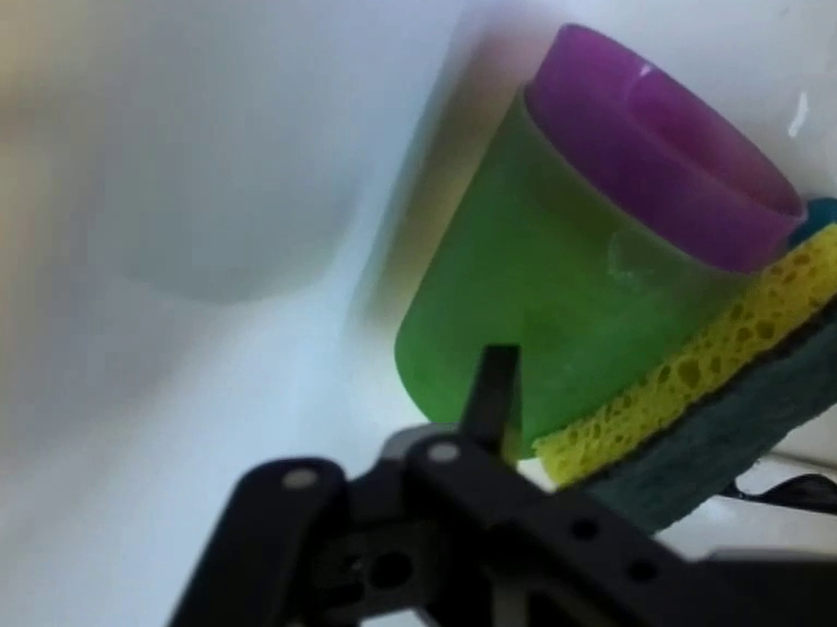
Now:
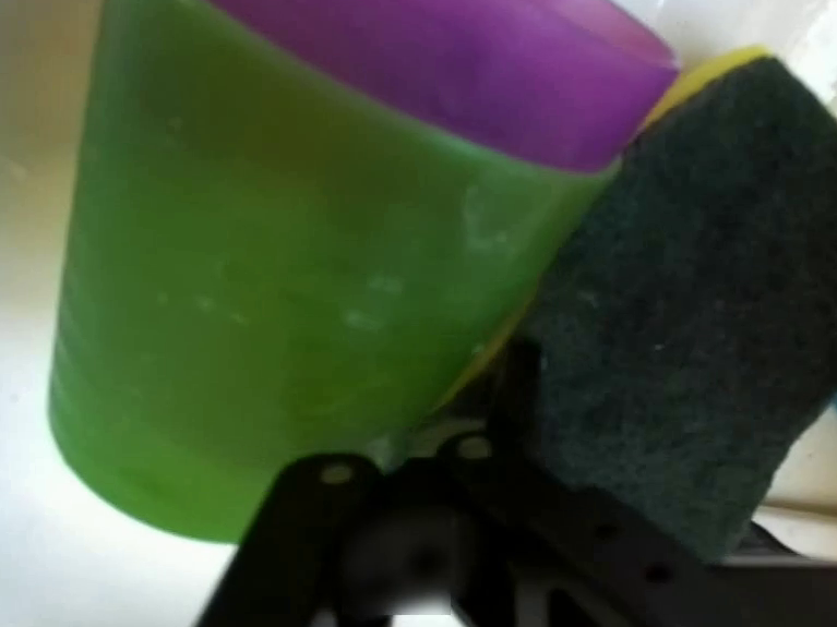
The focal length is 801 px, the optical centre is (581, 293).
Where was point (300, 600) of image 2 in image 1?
on the gripper
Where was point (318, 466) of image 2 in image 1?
on the gripper
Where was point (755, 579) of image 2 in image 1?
on the gripper
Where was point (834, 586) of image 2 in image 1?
on the gripper
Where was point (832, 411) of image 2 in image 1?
out of view
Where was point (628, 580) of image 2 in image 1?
on the gripper
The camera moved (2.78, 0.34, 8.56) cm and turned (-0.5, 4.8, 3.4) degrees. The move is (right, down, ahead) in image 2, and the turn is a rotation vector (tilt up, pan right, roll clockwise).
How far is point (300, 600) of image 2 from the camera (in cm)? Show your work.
Same point in image 1: it moves with the camera, so can't triangulate
Estimated depth: about 8.6 cm
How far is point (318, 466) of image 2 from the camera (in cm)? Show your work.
Same point in image 1: it moves with the camera, so can't triangulate
Estimated depth: about 10.9 cm
